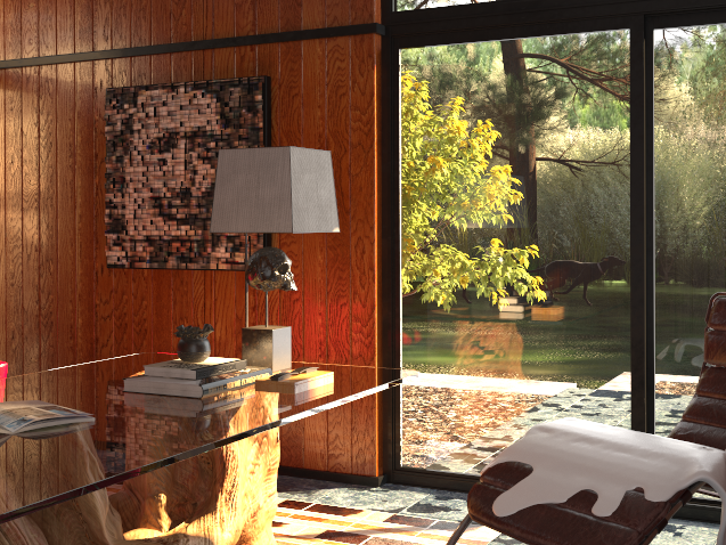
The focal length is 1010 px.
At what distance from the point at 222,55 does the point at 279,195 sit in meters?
1.66

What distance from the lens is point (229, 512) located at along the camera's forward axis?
305 centimetres

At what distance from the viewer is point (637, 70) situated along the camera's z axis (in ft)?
12.7

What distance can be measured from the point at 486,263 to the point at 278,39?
1.36 m

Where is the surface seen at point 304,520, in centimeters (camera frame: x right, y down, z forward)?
(-22, 93, 386)

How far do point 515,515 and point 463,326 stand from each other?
1.68 metres

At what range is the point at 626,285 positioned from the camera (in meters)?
3.92

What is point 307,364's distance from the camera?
3.52 m

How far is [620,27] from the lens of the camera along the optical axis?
3.88 meters

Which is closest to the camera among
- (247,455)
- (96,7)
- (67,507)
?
(67,507)

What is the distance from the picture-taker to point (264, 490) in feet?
10.9

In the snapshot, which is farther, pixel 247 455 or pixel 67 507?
pixel 247 455

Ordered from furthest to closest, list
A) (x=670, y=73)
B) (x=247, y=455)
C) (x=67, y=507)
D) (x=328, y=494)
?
(x=328, y=494) > (x=670, y=73) > (x=247, y=455) > (x=67, y=507)

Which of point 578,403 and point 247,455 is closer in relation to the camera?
point 247,455

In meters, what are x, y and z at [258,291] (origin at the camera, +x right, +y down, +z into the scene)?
(-0.47, 0.08, 4.58)

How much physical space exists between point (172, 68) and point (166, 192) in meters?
0.59

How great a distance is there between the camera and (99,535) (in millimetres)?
2584

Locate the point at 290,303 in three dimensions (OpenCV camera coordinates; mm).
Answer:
(-324, 138, 4509)

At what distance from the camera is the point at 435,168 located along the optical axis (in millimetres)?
4255

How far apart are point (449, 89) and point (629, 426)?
1543 mm

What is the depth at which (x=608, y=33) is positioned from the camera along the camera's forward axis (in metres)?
3.90

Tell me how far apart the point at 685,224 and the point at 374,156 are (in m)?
1.30

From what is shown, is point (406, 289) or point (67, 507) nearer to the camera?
point (67, 507)
